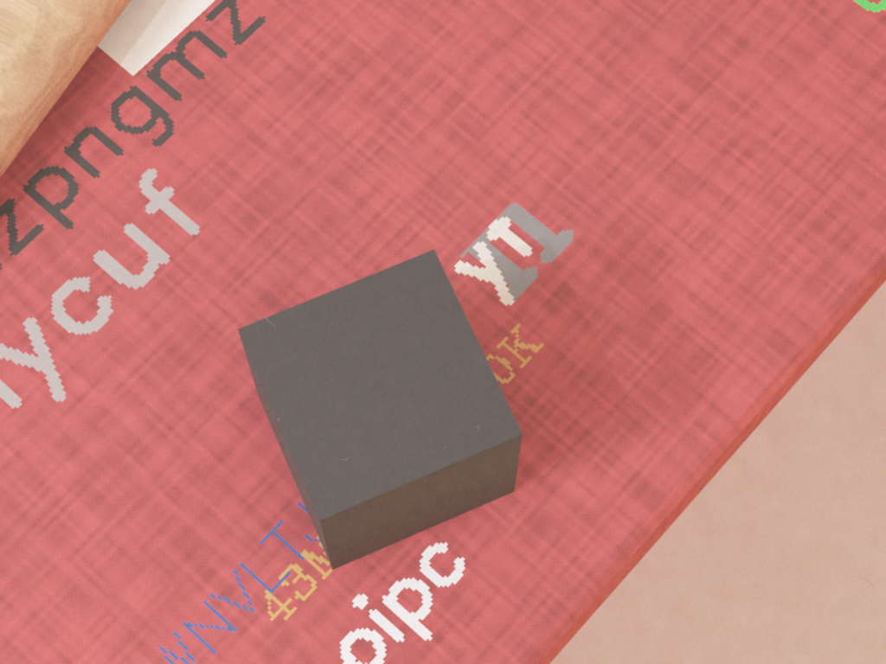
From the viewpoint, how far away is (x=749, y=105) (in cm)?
40.0

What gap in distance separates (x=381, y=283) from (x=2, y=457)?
93mm

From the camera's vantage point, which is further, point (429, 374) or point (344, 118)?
point (344, 118)

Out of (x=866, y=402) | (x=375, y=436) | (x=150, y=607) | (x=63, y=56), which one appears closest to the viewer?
(x=375, y=436)

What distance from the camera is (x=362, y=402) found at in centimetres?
33.3

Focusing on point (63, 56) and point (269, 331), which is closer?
point (269, 331)

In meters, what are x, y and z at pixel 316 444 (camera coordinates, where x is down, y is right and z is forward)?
(0.021, -0.023, 0.330)

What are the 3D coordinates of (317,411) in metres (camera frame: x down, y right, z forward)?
(0.015, -0.023, 0.332)

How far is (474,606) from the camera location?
361mm

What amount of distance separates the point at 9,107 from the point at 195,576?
107 millimetres

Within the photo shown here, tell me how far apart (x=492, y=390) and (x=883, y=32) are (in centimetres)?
14.1

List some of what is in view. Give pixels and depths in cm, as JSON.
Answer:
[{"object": "block", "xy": [384, 407], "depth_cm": 33.3}]

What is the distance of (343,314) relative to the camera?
0.339 metres

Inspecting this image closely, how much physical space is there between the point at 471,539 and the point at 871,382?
0.722 m

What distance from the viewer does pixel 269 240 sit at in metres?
0.389

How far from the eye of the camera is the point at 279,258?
387 millimetres

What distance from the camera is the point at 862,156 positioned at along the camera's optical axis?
396 millimetres

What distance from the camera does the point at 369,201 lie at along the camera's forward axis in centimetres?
39.2
